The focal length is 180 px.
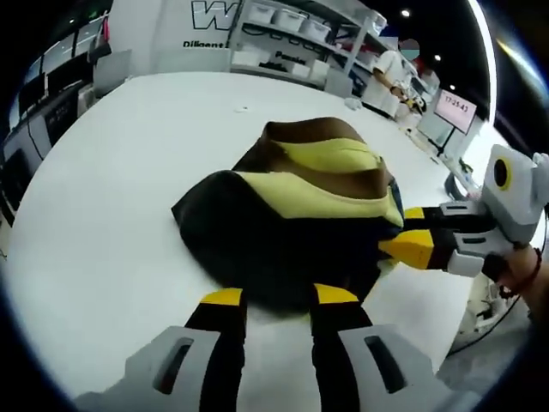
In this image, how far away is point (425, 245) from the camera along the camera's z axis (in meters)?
0.097

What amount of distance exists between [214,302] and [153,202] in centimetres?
12.7

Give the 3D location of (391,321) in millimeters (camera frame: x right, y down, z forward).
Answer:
(117, 119, 132)

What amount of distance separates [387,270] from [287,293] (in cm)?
13.7

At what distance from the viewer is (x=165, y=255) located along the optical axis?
4.89 inches

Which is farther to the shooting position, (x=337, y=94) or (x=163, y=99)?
(x=337, y=94)

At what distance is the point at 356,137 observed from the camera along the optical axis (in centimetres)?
11.1

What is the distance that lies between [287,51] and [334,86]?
0.928 metres

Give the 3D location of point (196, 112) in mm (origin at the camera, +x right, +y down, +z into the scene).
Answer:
(-163, -186, 304)

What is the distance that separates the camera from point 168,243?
132 millimetres

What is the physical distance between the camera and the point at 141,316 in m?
0.085

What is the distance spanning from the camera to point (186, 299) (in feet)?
0.354

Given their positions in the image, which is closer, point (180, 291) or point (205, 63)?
point (180, 291)

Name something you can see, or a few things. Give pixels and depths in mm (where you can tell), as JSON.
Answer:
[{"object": "garment", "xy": [296, 219], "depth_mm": 108}, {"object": "white table", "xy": [102, 197]}]

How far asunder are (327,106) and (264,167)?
657 mm

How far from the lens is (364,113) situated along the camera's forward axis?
35.28 inches

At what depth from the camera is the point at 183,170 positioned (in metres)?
0.192

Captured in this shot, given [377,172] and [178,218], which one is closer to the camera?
[377,172]
